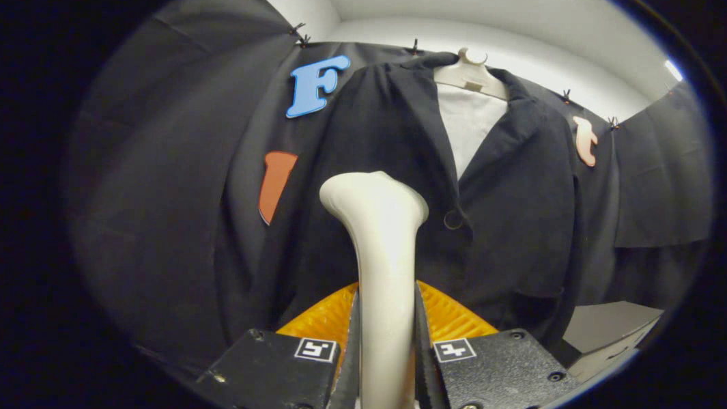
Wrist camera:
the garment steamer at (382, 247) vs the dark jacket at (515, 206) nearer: The garment steamer.
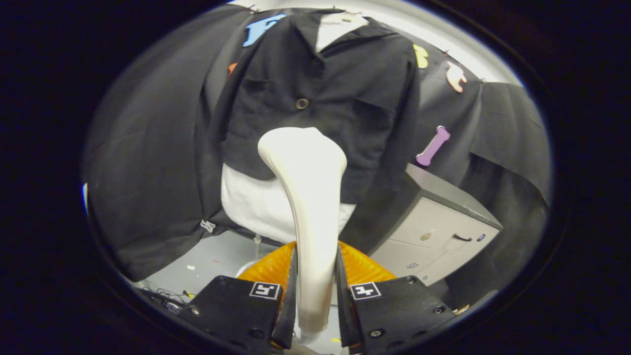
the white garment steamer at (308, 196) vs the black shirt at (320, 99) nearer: The white garment steamer.
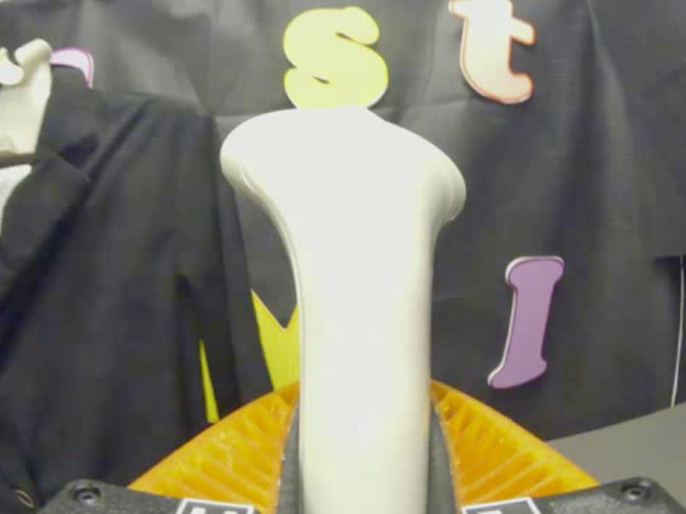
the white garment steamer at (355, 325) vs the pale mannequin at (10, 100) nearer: The white garment steamer.
